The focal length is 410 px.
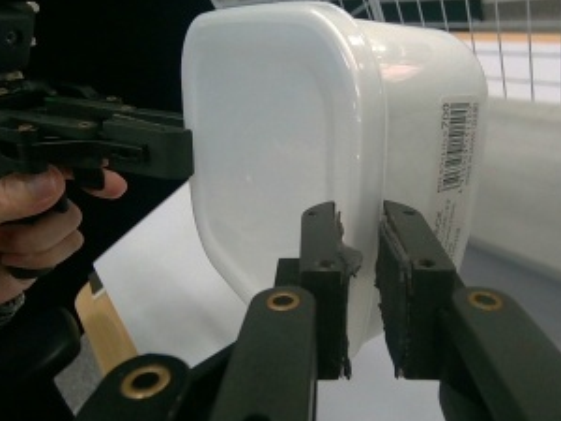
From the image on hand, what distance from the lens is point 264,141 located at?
157mm

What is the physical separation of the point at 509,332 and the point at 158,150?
168mm

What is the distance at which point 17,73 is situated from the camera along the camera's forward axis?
0.229 m

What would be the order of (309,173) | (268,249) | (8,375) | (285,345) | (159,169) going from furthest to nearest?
(8,375), (159,169), (268,249), (309,173), (285,345)

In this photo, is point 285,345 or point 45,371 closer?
point 285,345

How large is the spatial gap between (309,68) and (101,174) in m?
0.167

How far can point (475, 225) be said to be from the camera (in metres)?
0.279

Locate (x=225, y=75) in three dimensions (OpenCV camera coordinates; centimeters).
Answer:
(-2.2, -5.5, 17.1)

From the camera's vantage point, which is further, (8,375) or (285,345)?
(8,375)

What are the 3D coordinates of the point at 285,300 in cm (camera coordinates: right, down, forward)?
(0.1, 1.6, 7.1)

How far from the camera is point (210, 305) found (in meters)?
0.378

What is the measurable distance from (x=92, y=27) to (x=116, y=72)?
109mm

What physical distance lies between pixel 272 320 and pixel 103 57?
1.143 metres

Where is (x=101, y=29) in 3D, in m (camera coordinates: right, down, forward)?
(-0.425, -0.437, 1.025)

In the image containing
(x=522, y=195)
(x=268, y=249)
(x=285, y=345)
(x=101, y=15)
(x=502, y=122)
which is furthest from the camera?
(x=101, y=15)

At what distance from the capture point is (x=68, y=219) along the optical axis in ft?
0.799

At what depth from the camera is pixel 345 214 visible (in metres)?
0.110

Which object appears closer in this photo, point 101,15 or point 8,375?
point 8,375

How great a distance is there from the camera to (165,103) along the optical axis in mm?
1153

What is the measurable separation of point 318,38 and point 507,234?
22.0 centimetres

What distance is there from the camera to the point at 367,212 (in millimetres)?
108

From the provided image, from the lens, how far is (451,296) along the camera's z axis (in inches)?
2.76

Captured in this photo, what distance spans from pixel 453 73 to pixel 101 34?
3.563 feet
